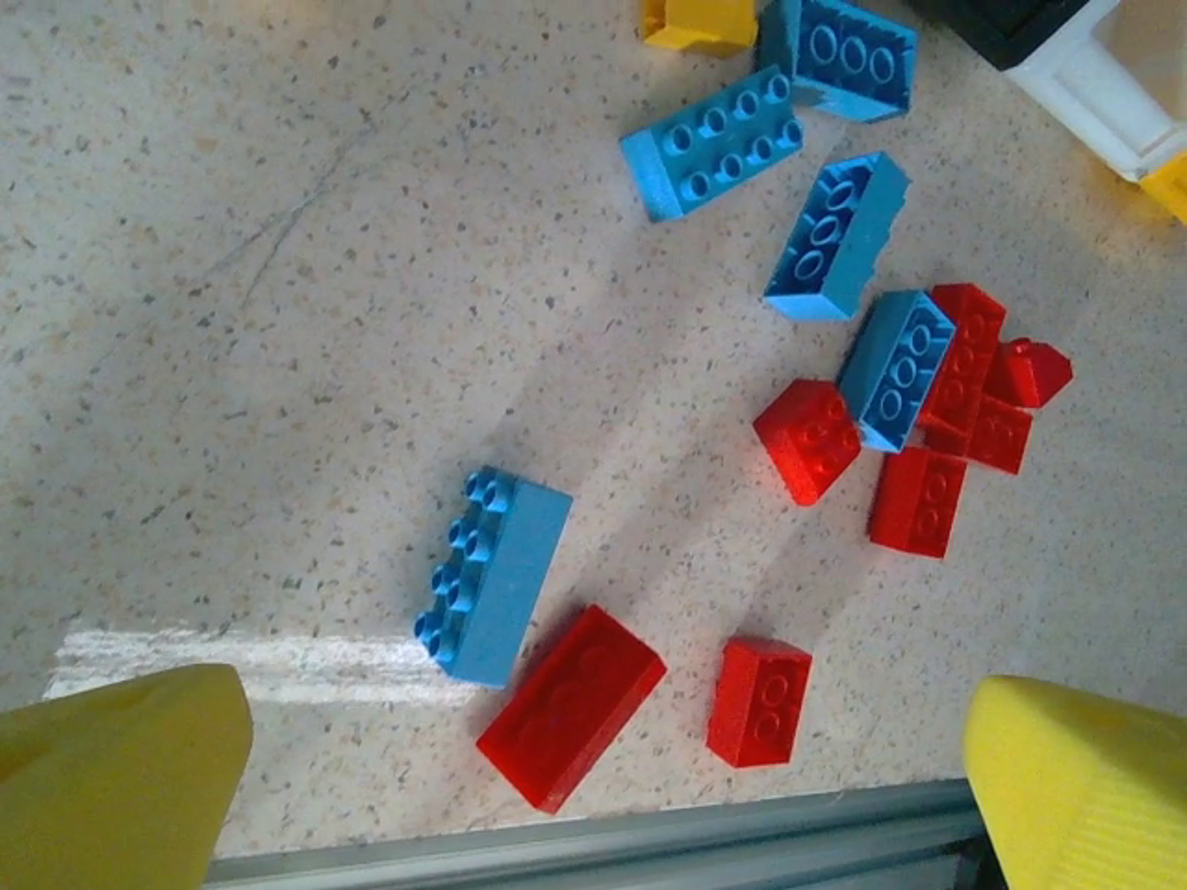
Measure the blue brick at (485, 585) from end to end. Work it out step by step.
Physical size ≈ 6.3 cm
Endpoints: (454, 677), (523, 479)
Size in the image = √((523 - 454)² + (677 - 479)²) = 210 px
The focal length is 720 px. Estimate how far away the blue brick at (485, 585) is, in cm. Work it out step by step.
Depth = focal length · physical size / size in the image = 720 · 6.3 / 210 = 21.6 cm
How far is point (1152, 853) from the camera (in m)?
0.063
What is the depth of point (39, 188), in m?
0.176
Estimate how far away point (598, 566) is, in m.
0.273
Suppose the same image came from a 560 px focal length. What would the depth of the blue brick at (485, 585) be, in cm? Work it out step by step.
Depth = focal length · physical size / size in the image = 560 · 6.3 / 210 = 16.8 cm
